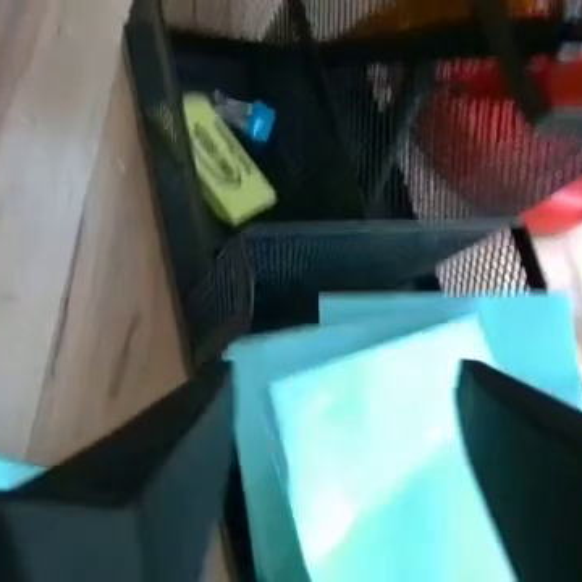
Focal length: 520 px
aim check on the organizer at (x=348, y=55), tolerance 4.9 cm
No.
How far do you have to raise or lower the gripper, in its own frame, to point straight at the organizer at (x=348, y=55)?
Up by 6.9 cm.
